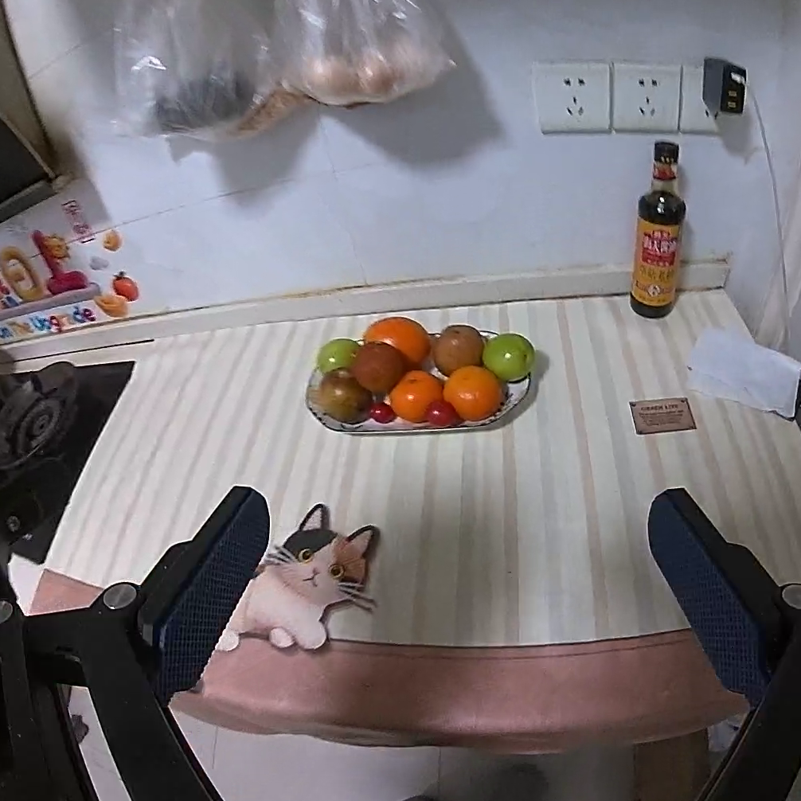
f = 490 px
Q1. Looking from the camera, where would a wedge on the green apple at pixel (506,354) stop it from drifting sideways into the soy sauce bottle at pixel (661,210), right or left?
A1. right

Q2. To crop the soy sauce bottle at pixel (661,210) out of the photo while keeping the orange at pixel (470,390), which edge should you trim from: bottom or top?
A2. top

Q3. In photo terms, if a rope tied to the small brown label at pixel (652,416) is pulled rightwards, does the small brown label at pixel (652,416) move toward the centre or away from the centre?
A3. away from the centre

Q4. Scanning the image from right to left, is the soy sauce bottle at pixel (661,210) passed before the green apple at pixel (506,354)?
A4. yes

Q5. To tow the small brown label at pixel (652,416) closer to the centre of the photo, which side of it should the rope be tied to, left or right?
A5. left

